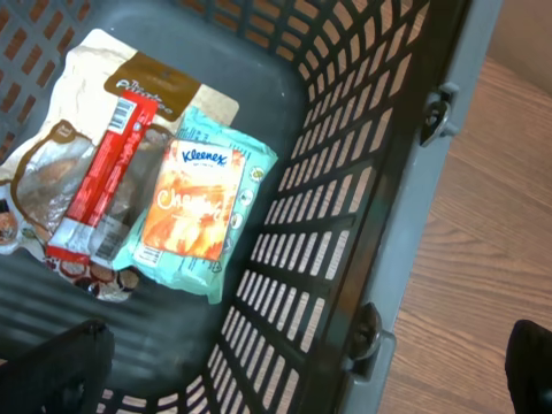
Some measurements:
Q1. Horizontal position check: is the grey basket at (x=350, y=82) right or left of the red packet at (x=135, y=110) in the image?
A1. Right.

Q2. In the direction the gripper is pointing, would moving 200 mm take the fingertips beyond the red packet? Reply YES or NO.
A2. NO.

